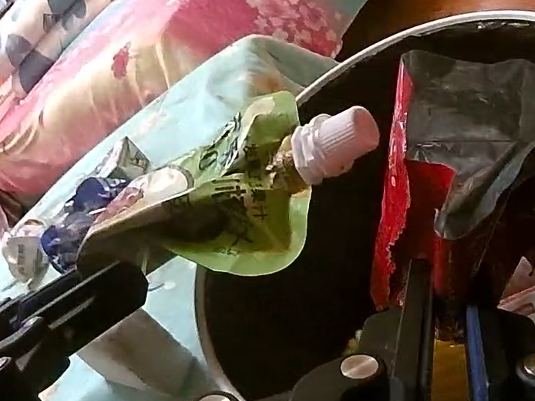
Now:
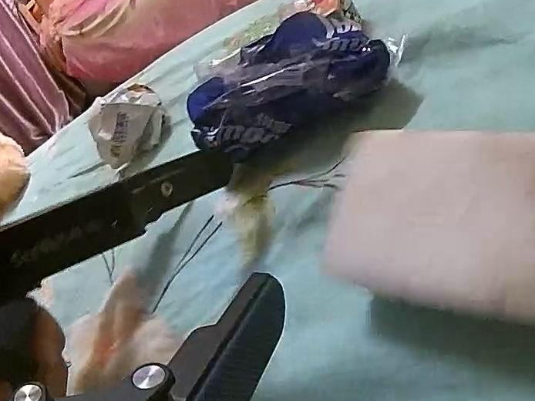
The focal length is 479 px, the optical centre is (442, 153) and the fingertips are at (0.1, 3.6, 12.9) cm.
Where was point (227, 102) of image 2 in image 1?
[60, 240]
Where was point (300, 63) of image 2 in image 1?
[93, 212]
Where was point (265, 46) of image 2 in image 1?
[73, 202]
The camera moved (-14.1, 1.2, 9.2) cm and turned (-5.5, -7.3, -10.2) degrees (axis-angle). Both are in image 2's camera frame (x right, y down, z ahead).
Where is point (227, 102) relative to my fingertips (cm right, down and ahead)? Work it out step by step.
Match in image 1: (60, 240)
Lens distortion: too large to triangulate
Depth by eye ≈ 18.7 cm
Right of the camera ≈ -9.1 cm
Down from the camera ≈ -2.1 cm
Offset = (right, down, depth) − fingertips = (-9.1, -2.1, 18.7) − (0.1, 3.6, 12.9) = (-9.2, -5.7, 5.8) cm
Between the fingers? no
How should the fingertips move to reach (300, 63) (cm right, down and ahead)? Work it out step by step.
Match in image 1: (93, 212)
Lens distortion: too large to triangulate
Depth by eye ≈ 18.8 cm
Right of the camera ≈ -5.8 cm
Down from the camera ≈ -3.7 cm
Offset = (right, down, depth) − fingertips = (-5.8, -3.7, 18.8) − (0.1, 3.6, 12.9) = (-5.9, -7.3, 5.9) cm
Between the fingers? no
